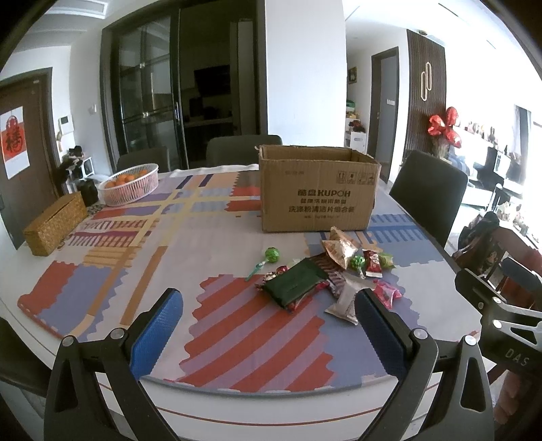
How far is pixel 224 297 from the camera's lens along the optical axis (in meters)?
0.29

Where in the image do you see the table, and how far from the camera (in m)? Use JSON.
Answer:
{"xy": [237, 339], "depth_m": 0.233}

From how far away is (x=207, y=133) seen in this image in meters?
3.08

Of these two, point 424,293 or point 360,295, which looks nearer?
point 360,295

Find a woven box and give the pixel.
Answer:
(54, 224)

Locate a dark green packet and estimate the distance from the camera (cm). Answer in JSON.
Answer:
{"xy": [295, 283], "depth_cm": 27.7}

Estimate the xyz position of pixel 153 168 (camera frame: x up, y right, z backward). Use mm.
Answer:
(239, -443, -692)

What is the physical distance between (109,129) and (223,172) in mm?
1639

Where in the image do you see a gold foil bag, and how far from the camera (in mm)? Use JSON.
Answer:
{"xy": [340, 249], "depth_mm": 328}

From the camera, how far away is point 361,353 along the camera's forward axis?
203mm

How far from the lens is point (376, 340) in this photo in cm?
7.6

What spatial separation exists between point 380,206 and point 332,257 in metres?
0.30

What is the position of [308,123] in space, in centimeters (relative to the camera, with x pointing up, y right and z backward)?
(80.2, 29.6, -139.2)

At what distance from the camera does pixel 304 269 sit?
0.983 ft

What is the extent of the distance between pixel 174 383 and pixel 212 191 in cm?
53.3

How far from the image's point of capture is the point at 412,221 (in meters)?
0.45

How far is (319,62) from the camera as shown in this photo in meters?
1.11

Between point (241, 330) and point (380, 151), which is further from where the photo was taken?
point (380, 151)

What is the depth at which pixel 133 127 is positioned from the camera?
147.8 cm

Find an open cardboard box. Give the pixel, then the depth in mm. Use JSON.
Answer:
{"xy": [317, 193], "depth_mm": 370}

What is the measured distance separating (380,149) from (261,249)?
3.68 metres

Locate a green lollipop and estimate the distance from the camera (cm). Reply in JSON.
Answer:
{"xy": [271, 255], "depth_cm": 34.0}

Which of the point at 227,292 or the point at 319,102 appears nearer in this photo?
the point at 227,292
